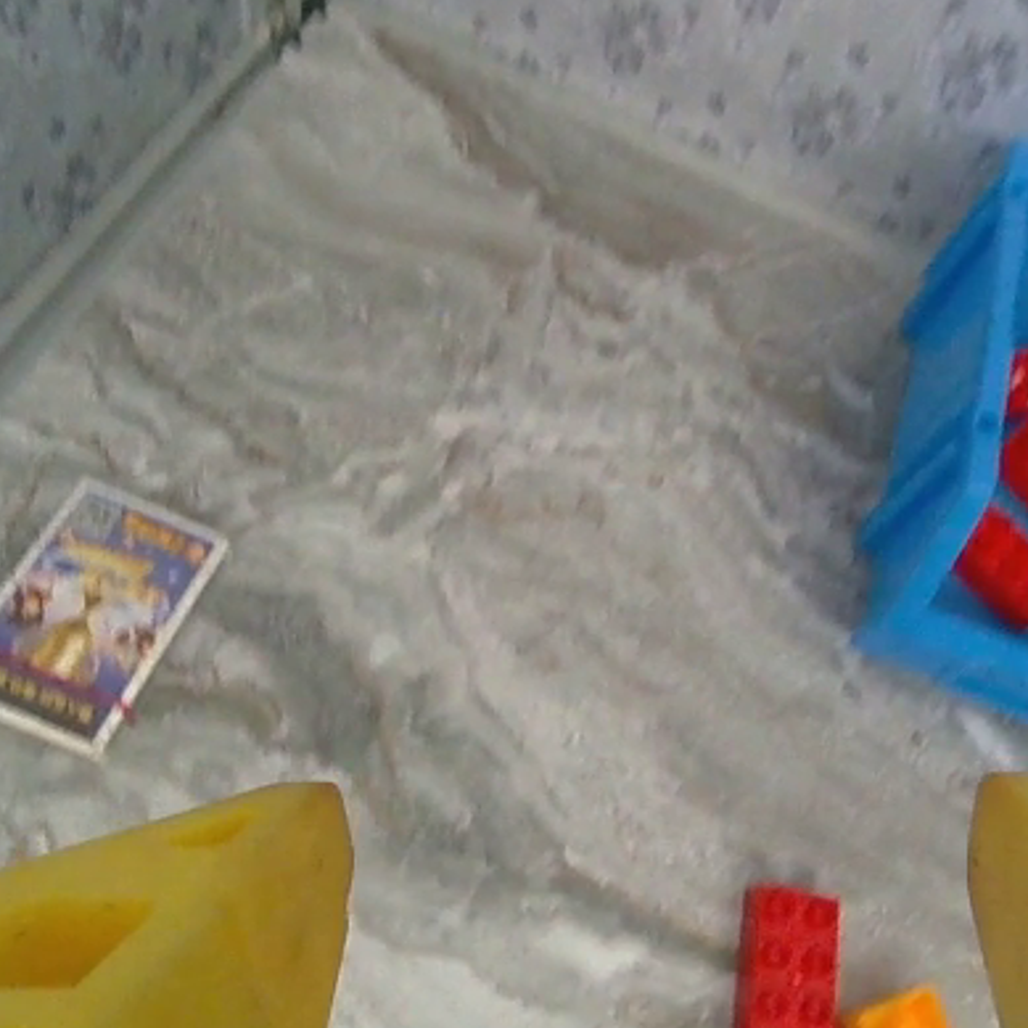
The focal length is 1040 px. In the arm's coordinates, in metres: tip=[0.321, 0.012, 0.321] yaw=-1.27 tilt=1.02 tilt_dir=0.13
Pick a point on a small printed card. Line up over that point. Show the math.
Small printed card: at (62, 648)
Where the gripper would land: (407, 1013)
Offset right in the picture: about -0.133 m
Offset up in the picture: about 0.107 m
Picture right, in the arm's axes = (cos(yaw), sin(yaw)) = (cos(-1.27), sin(-1.27)) = (0.296, -0.955)
Picture up, in the arm's axes = (-sin(yaw), cos(yaw)) = (0.955, 0.296)
Move = offset right * picture right + offset up * picture up = -0.133 * (0.296, -0.955) + 0.107 * (0.955, 0.296) = (0.063, 0.159) m
Target = tip + move = (0.321, 0.012) + (0.063, 0.159) = (0.384, 0.171) m
Length of the move = sqrt(0.063^2 + 0.159^2) = 0.171 m
Already lined up (within 0.02 m)? 0.171 >= 0.02, so no
